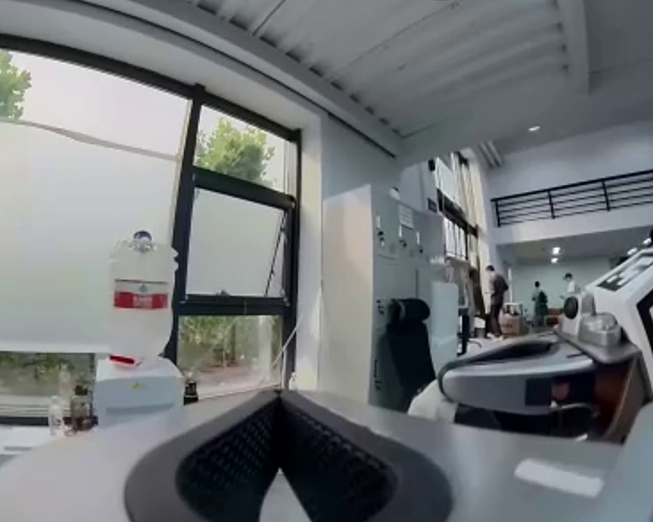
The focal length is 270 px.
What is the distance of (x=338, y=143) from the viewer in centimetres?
226.5

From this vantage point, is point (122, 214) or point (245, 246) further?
point (245, 246)

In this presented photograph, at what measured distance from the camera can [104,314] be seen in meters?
1.165

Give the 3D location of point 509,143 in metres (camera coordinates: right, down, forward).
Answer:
(4.646, -2.900, 5.968)

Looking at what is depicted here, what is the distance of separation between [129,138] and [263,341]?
1.747m

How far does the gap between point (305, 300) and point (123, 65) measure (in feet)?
6.932

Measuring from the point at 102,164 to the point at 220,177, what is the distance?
2.490 feet

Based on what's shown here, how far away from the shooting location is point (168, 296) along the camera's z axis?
0.899 metres

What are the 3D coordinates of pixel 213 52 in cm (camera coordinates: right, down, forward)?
(-69.7, -139.2, 140.6)

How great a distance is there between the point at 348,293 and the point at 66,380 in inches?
70.57

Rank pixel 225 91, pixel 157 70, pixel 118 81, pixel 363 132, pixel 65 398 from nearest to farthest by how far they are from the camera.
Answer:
pixel 65 398
pixel 118 81
pixel 157 70
pixel 225 91
pixel 363 132

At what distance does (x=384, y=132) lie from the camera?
2.728 meters

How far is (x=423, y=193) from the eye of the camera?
141.87 inches

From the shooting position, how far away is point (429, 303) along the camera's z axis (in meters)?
2.182

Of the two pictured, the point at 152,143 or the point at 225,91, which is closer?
the point at 152,143

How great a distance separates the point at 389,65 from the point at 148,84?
1.846m

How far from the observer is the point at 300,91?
1935 millimetres

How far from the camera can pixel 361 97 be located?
7.652ft

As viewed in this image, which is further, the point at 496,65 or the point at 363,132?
the point at 363,132

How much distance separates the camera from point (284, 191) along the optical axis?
2.229m

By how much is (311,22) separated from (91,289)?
2220 mm

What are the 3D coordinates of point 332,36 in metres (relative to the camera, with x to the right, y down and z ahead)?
(0.099, -1.640, 1.647)

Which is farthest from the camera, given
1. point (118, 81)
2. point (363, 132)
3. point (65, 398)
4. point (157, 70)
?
point (363, 132)
